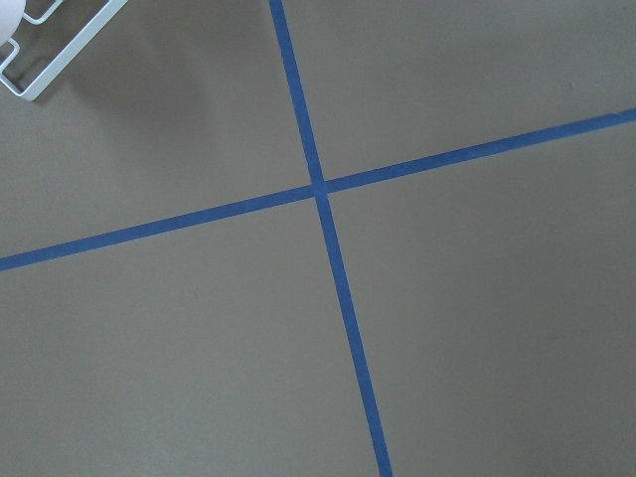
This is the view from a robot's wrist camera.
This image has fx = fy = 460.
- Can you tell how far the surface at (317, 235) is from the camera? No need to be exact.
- Close to 35 centimeters.
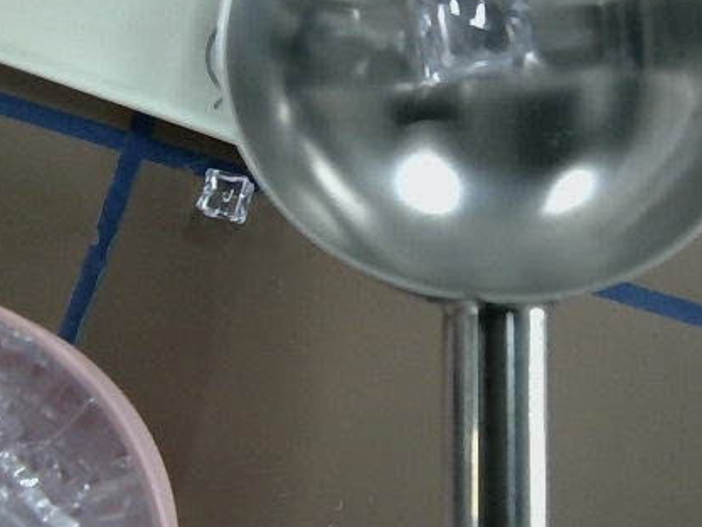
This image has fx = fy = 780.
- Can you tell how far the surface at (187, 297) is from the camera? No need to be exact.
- Close to 35 centimeters.
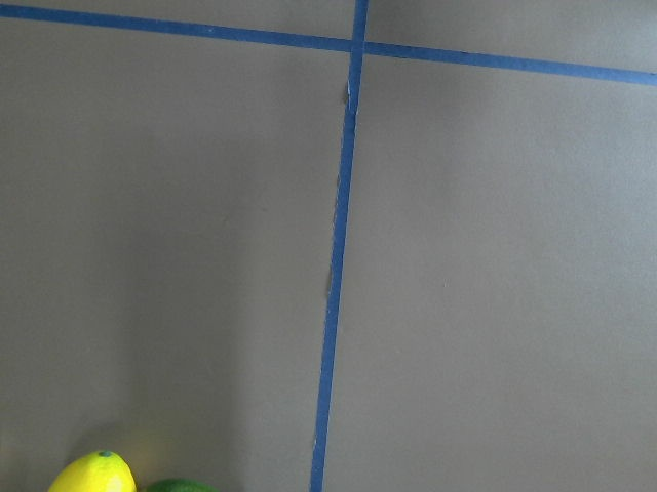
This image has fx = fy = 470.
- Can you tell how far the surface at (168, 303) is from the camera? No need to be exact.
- Close to 38 centimeters.
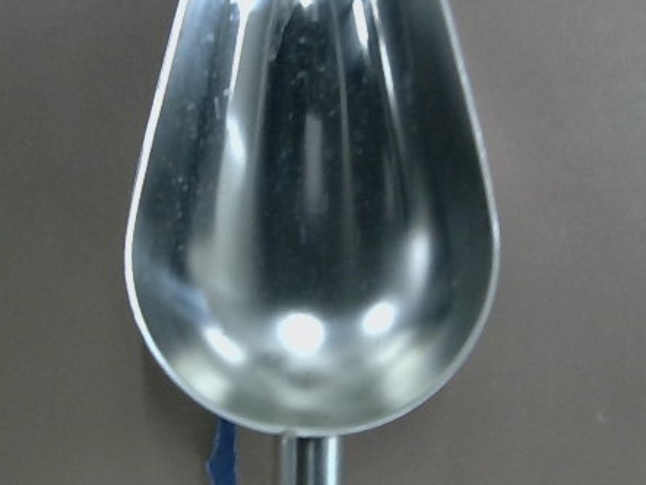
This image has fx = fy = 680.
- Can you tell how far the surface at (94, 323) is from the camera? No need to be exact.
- Close to 23 centimeters.
